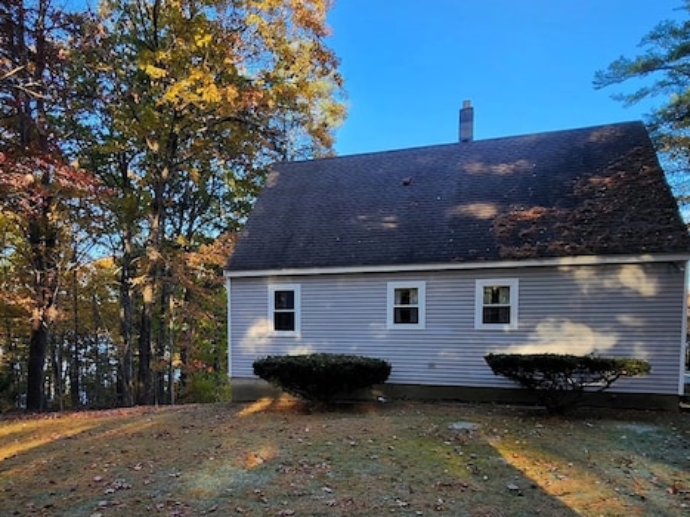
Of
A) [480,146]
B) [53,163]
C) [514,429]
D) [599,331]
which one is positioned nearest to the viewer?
[514,429]

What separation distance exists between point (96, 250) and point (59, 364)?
231 inches

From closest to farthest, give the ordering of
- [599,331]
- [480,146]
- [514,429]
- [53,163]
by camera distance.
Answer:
[514,429] → [599,331] → [53,163] → [480,146]

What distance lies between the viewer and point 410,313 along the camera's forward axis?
35.4ft

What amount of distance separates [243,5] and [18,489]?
1325 cm

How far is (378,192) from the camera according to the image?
13.2m

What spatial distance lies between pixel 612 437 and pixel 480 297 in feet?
12.2

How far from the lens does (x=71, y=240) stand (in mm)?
14793

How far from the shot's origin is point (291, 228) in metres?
12.6

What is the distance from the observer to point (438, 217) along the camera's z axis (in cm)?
1167

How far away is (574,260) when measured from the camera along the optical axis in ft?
31.4

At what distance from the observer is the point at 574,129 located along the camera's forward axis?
13483 millimetres

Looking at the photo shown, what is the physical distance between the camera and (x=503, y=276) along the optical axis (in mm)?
10177

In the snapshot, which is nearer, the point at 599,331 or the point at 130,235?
the point at 599,331

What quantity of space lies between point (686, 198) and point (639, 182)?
6372 millimetres

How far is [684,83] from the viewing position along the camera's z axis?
52.4ft

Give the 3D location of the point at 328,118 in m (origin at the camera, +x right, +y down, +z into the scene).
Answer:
(-0.74, -6.12, 21.60)

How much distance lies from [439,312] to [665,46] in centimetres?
1253

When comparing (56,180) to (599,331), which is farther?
(56,180)

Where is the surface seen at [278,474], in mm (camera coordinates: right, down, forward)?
(-769, 2500, 5470)

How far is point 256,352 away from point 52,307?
679 cm

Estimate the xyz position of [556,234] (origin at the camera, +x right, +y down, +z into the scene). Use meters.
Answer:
(4.34, -0.49, 10.20)

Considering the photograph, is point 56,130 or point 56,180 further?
point 56,130
